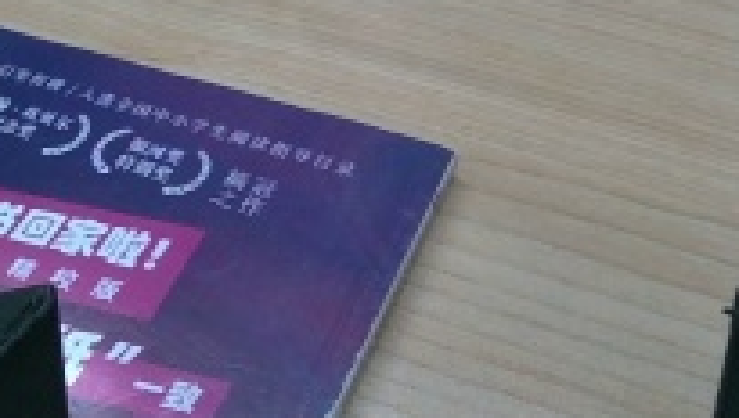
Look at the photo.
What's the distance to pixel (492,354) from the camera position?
Approximately 15.5cm.
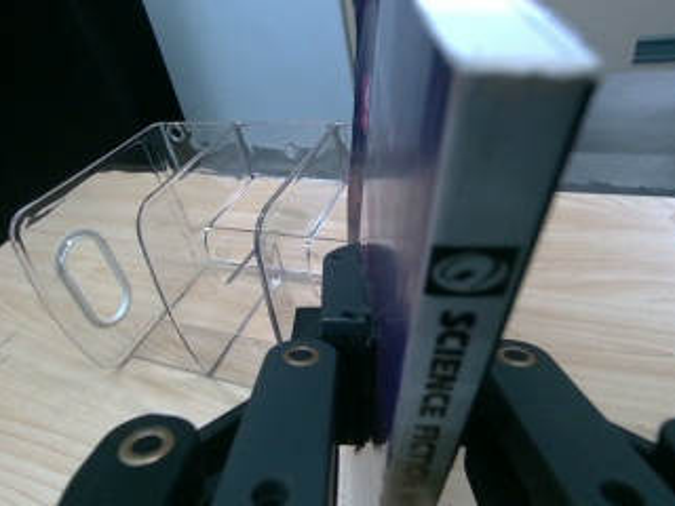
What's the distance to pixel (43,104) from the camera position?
Approximately 148.1cm.
